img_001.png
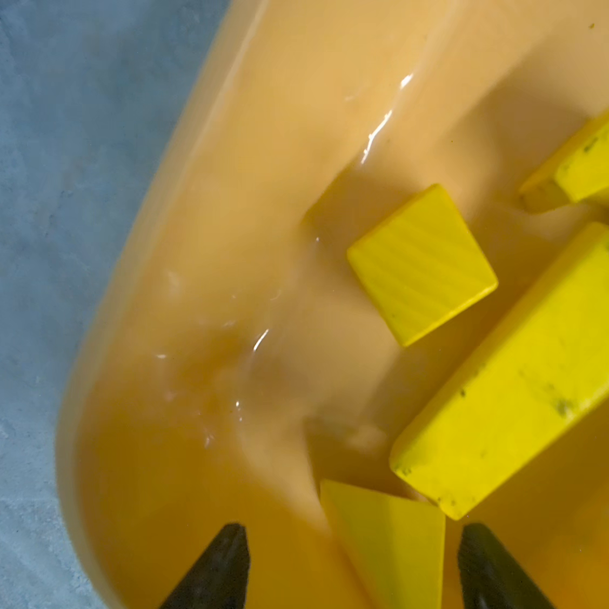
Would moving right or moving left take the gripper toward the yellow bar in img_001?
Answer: Right
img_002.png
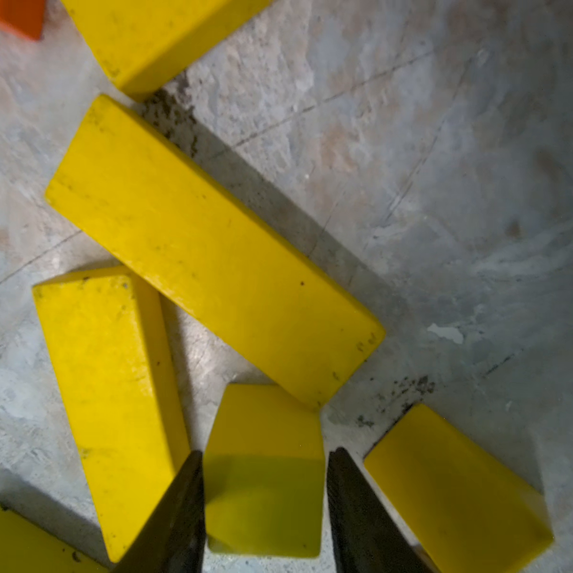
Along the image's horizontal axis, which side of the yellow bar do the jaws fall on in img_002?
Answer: Left
